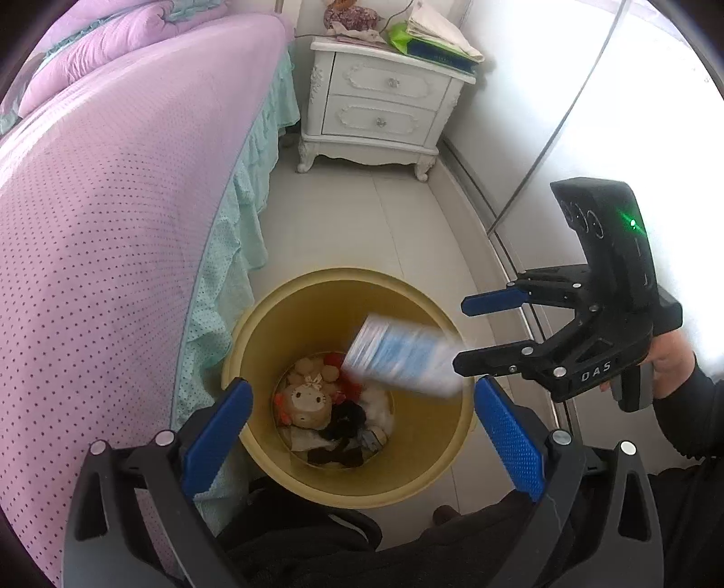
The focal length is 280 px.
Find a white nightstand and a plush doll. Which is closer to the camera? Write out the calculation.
White nightstand: pixel (380, 106), depth ≈ 72.6 cm
Plush doll: pixel (305, 403), depth ≈ 47.4 cm
Depths: 47.4 < 72.6
Closer: plush doll
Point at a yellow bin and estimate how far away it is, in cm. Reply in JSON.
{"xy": [317, 311], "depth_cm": 39.3}
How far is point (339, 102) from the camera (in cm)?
69.4
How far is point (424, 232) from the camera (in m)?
0.87
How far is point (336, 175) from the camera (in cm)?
92.6
